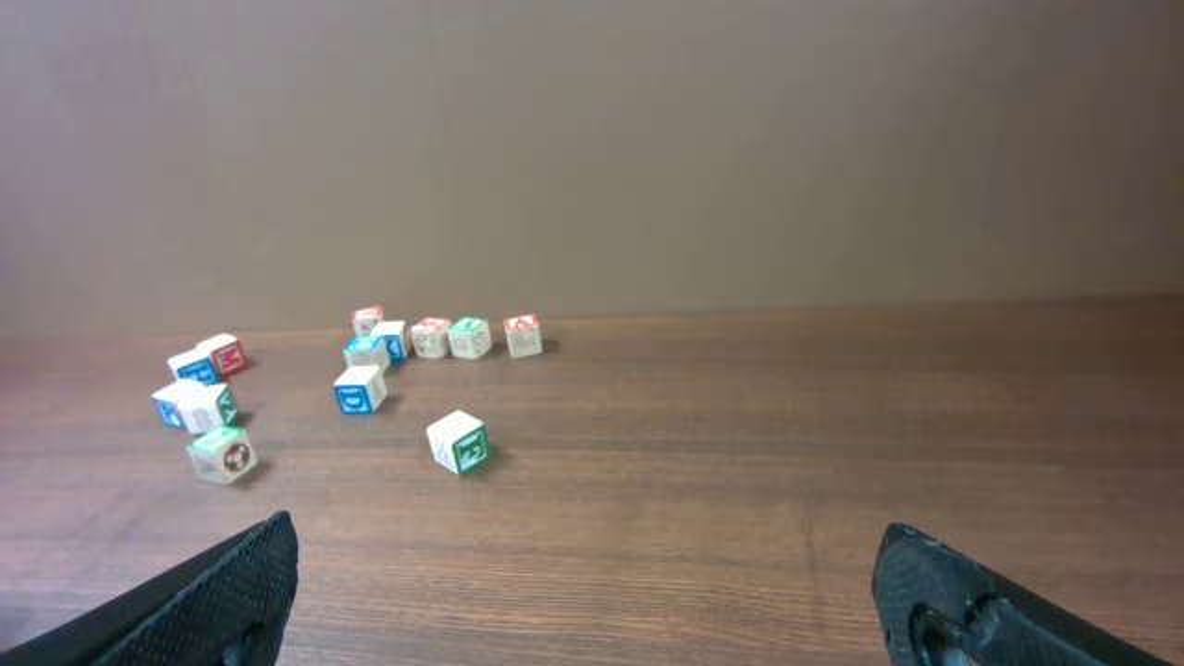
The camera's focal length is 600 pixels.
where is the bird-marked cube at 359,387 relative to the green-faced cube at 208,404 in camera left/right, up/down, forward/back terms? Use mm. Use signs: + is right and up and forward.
+127, +14, +3
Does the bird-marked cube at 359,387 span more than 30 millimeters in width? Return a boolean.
true
